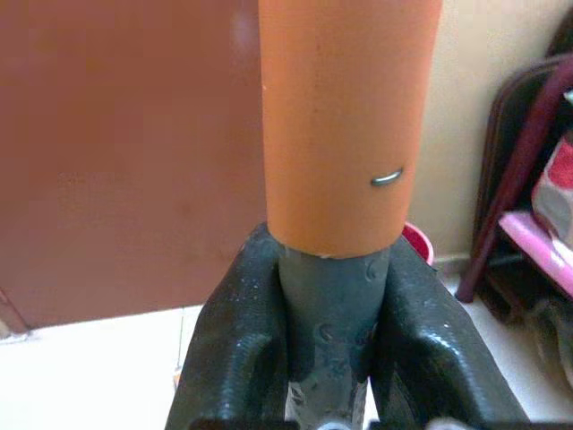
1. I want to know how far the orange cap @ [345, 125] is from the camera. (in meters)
The depth is 0.056 m.
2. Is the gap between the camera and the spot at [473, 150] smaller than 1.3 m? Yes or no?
Yes
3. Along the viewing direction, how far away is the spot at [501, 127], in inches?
Roughly 32.1 in from the viewpoint.
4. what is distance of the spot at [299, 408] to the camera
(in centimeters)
8.2 cm, roughly.
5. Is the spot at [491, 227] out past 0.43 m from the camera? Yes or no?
Yes
